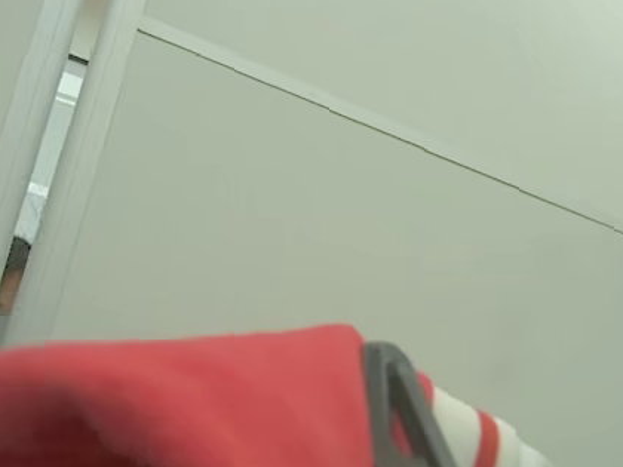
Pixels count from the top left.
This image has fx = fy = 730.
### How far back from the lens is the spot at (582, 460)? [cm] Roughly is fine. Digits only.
88

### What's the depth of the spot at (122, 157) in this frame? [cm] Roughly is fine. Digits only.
74

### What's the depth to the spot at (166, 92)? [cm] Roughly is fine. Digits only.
78

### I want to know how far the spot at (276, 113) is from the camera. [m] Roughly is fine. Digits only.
0.83

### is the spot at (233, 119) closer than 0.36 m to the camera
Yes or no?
No.

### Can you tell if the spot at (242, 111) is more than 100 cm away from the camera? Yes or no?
No.

